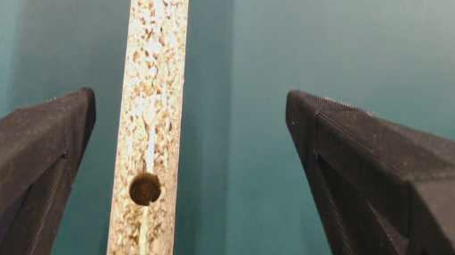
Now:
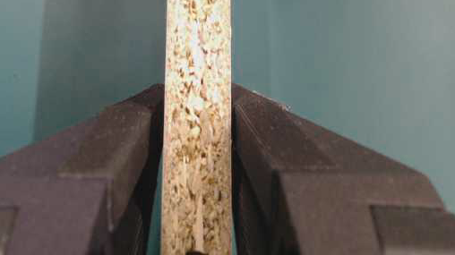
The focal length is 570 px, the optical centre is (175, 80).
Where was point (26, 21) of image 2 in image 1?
out of view
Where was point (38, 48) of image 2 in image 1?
[24, 15]
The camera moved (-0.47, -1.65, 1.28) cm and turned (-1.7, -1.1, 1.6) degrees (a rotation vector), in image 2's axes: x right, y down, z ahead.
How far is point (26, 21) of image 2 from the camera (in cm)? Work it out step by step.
Same point in image 1: out of view, so can't triangulate
Estimated depth ≈ 18.4 cm
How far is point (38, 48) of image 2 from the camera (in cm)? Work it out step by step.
Same point in image 1: (24, 15)
Lens distortion: small
With the camera's turn undone = (24, 15) rotated by (1.7, 1.1, -1.6) degrees = (33, 2)
Shift in y = 2 − 48 = -46 px
Pixels from centre = 2 − 80 = -78 px
Depth = (focal length × move down − pixels from centre × move ahead) ÷ shift = (570 × (-1.65) − (-78) × 1.28) ÷ (-46) = (-940.5 − (-99.84)) ÷ (-46) = -840.66 ÷ (-46) = 18.3 cm
